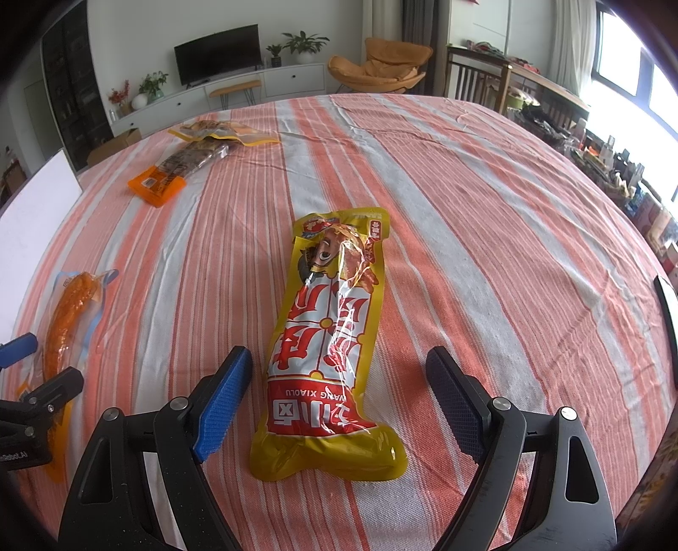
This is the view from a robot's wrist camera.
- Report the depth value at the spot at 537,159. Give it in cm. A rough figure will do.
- It's roughly 28 cm from the lens.
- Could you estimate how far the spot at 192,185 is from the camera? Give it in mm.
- Looks like 229 mm.
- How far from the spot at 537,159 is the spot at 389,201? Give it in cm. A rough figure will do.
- Around 30 cm.
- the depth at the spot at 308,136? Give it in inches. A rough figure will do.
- That's 11 in.
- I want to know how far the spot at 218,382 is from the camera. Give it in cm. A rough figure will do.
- Looks like 8 cm.
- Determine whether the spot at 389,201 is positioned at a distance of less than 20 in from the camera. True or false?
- true
